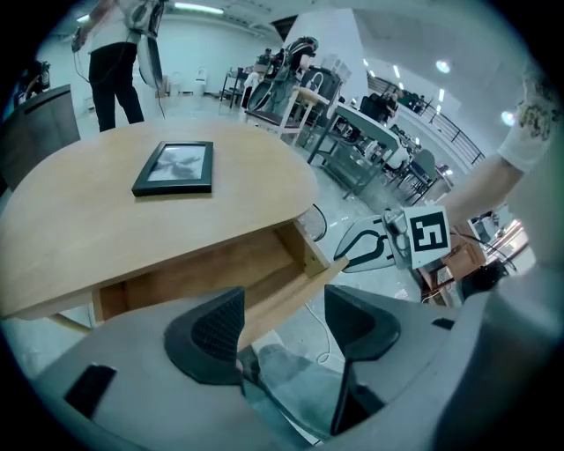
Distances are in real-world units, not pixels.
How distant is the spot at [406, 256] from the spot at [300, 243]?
19.5 centimetres
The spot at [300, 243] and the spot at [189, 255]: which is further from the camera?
the spot at [300, 243]
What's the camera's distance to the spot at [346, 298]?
6.9 centimetres
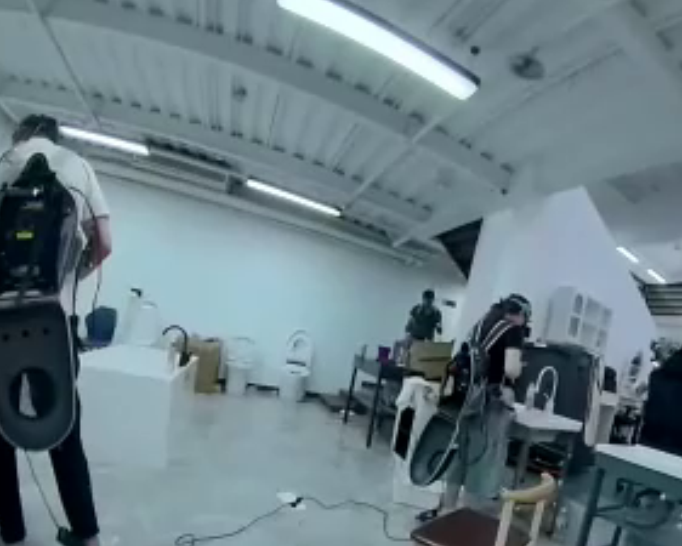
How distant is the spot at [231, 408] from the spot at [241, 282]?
190.2 centimetres
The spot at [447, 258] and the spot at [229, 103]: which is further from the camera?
the spot at [447, 258]
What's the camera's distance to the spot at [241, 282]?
562.6 centimetres
